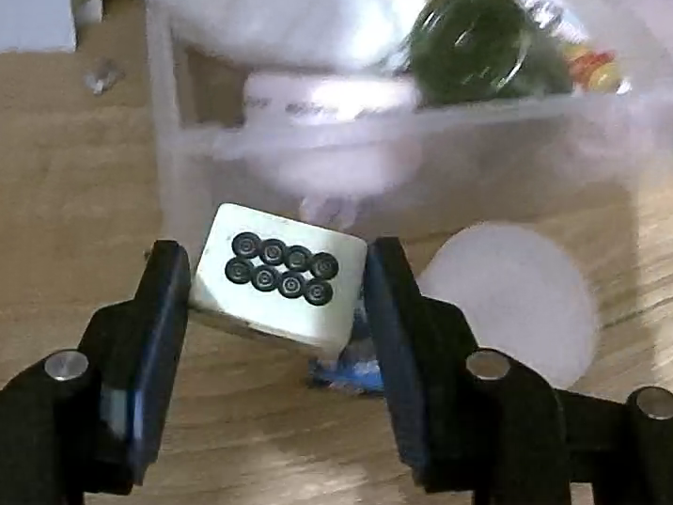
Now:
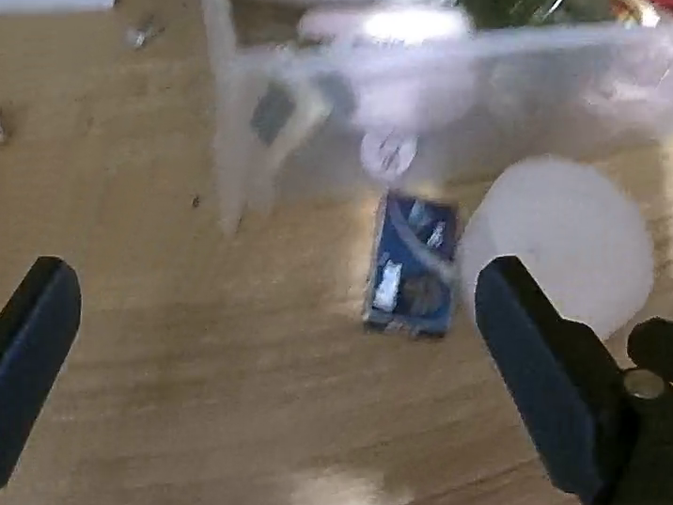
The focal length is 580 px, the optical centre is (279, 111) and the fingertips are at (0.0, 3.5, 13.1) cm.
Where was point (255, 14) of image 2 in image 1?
[211, 67]
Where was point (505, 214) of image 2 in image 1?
[448, 279]
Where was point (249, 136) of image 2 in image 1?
[194, 203]
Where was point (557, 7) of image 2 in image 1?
[513, 75]
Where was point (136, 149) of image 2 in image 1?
[93, 200]
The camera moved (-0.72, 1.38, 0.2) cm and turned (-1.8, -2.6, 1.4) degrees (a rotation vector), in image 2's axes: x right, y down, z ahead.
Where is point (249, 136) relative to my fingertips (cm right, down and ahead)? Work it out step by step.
In image 1: (194, 203)
Lens distortion: small
Without the rotation = (194, 203) rotated by (1.8, 2.6, -1.4) degrees = (223, 186)
Disparity in y = 186 - 136 = 50 px
Pixels from centre = 186 - 111 = 75 px
Depth = (focal length * move down - pixels from centre * move ahead) / disparity = (580 * 1.38 - 75 * 0.2) / 50 = (800.4 - 15) / 50 = 785.4 / 50 = 15.7 cm
Right of the camera = (x - centre x) * depth / focal length = (249 - 279) * 15.7 / 580 = -0.8 cm
Down from the camera = (y - centre y) * depth / focal length = (136 - 111) * 15.7 / 580 = 0.7 cm
Offset = (right, down, depth) - fingertips = (-0.8, 0.7, 15.7) - (0.0, 3.5, 13.1) = (-0.8, -2.8, 2.6) cm
Between the fingers? no
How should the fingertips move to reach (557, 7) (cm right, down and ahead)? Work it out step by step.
In image 1: (513, 75)
Lens distortion: too large to triangulate
Depth by eye ~ 14.7 cm
Right of the camera ~ 7.8 cm
Down from the camera ~ -2.9 cm
Offset = (right, down, depth) - fingertips = (7.8, -2.9, 14.7) - (0.0, 3.5, 13.1) = (7.8, -6.4, 1.6) cm
Between the fingers? no
